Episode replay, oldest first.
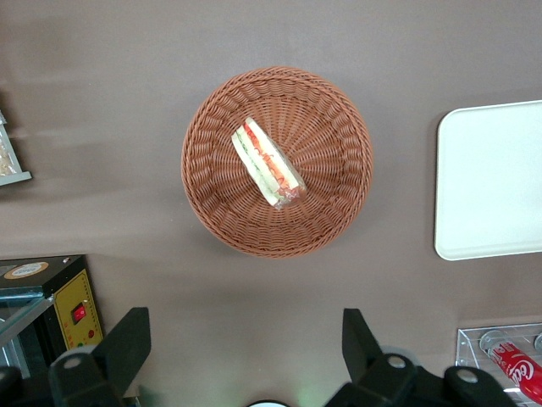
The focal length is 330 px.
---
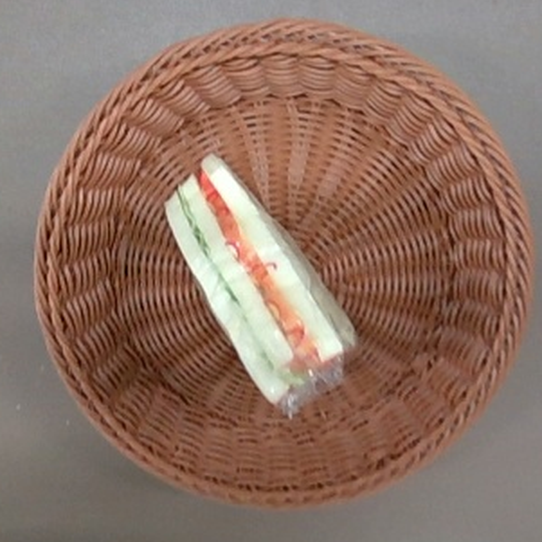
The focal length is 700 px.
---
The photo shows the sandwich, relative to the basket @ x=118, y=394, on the right.
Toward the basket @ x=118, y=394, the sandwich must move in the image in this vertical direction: down.
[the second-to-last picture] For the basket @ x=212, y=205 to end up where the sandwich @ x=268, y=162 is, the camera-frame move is 9.3 cm to the right, 5.8 cm up and 8.7 cm back.
